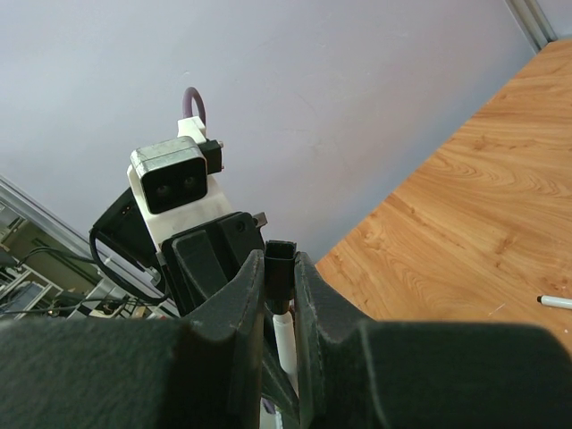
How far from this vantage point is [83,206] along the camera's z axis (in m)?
0.738

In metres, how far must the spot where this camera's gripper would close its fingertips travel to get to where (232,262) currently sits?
0.076

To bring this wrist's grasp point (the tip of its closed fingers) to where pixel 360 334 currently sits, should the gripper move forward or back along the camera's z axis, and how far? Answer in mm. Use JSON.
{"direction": "back", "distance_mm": 110}

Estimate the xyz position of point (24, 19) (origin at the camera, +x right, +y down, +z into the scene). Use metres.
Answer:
(-0.461, -0.344, 0.614)

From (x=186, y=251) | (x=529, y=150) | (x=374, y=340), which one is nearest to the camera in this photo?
(x=374, y=340)

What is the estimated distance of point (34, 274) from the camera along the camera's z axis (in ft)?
9.869

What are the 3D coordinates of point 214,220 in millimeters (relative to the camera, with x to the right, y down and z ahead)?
(-46, 5, 232)

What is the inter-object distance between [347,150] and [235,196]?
0.884ft

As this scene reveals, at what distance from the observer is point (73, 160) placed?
704mm

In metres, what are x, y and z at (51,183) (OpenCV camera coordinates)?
(-0.481, -0.059, 0.713)

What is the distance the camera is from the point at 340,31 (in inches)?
27.45

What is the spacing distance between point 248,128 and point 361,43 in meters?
0.289

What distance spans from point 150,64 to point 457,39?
2.083 ft

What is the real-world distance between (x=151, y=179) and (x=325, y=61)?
1.992 feet

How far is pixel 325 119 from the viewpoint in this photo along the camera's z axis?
29.52 inches

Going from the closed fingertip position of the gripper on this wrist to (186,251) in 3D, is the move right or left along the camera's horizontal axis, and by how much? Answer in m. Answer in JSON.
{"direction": "left", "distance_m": 0.052}

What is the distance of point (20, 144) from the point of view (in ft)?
2.233

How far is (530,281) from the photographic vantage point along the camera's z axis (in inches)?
15.46

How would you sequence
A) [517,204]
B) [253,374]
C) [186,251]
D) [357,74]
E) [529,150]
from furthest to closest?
[357,74]
[529,150]
[517,204]
[186,251]
[253,374]

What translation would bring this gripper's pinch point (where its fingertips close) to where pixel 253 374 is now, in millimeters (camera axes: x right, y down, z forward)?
(0, 16, -73)

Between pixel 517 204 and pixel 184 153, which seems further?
pixel 517 204

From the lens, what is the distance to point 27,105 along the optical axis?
659 mm

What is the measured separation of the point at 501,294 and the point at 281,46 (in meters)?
0.578

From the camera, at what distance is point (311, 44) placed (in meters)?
0.698

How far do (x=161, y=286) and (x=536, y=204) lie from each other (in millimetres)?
480

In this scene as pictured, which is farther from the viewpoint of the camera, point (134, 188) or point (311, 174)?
point (311, 174)

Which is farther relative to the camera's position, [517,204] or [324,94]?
[324,94]
